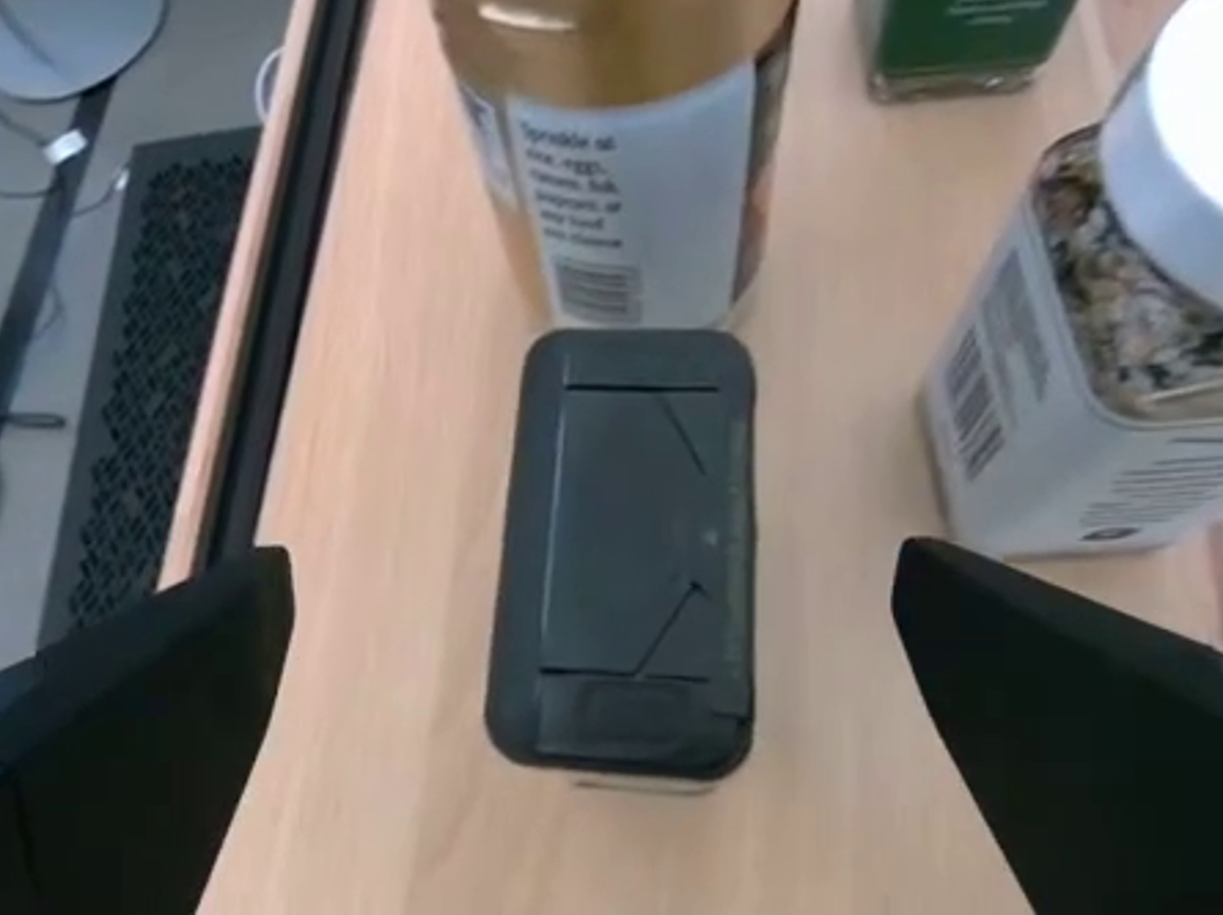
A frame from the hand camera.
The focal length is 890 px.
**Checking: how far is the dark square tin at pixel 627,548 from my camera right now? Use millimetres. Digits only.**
107

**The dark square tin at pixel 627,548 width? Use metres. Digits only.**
0.03

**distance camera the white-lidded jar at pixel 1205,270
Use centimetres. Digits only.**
9

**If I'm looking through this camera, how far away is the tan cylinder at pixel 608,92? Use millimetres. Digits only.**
128

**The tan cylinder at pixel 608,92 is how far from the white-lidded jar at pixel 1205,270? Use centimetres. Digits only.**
8

